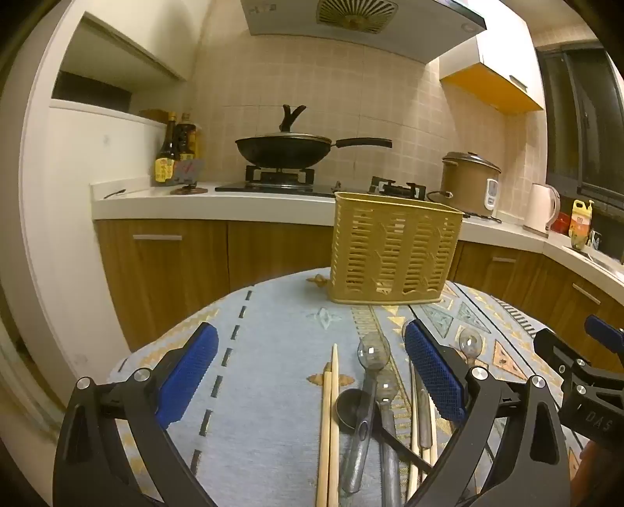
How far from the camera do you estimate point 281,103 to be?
87.7 centimetres

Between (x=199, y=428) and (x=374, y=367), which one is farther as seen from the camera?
(x=374, y=367)

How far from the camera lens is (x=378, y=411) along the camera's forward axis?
6.56 inches

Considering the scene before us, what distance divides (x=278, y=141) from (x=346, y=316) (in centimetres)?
50.0

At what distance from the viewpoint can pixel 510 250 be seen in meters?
0.565

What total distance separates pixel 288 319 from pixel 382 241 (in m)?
0.152

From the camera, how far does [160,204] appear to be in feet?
1.430

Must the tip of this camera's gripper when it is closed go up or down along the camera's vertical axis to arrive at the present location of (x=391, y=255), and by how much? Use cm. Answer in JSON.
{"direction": "up", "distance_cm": 3.9}

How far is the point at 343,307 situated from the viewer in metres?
0.317

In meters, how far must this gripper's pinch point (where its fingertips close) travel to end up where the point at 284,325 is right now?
0.153

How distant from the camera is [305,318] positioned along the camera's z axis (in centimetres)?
29.0

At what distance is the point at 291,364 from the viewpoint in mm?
217

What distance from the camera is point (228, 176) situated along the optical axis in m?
0.972

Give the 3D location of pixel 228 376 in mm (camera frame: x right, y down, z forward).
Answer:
(-76, 108, 193)

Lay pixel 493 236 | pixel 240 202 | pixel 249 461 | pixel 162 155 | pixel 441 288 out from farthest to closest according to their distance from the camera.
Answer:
pixel 162 155
pixel 493 236
pixel 240 202
pixel 441 288
pixel 249 461

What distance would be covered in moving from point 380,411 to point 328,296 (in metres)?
0.193

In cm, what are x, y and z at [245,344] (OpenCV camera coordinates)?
(-7.0, 9.1, 23.6)

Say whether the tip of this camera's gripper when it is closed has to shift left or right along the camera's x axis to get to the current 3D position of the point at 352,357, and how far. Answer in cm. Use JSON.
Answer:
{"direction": "right", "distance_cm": 4.2}

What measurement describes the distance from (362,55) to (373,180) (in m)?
0.680

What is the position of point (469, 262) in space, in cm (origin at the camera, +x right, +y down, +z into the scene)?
(44.5, 1.1, 56.9)

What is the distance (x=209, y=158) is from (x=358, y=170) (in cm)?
66.7

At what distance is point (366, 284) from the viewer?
0.317 m

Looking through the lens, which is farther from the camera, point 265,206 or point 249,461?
point 265,206

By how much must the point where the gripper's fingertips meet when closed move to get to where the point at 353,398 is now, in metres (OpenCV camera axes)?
(0.034, 0.079, 0.039)

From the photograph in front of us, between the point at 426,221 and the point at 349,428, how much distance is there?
0.831 feet

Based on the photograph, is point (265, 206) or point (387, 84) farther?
point (387, 84)

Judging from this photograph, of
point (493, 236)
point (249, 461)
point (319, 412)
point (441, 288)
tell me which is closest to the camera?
point (249, 461)
